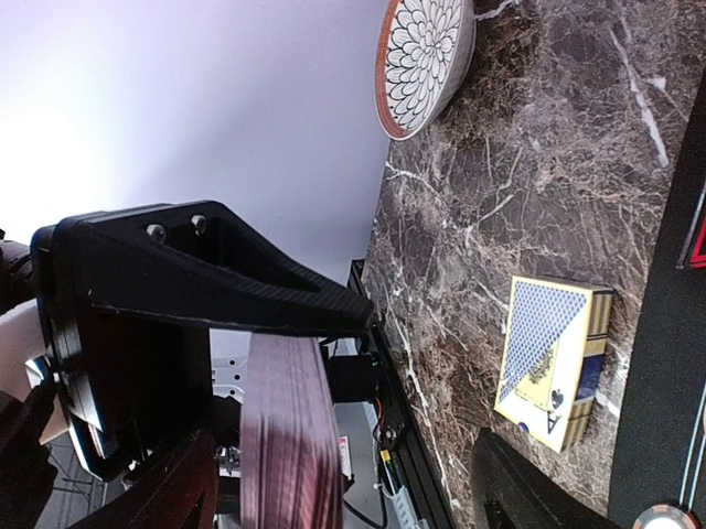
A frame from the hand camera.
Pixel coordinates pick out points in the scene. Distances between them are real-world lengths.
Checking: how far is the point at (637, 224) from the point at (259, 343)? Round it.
around 18 cm
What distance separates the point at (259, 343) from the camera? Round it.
around 9 cm
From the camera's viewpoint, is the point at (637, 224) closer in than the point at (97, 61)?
yes
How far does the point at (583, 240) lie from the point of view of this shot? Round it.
around 18 cm
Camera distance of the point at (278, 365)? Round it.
around 8 cm
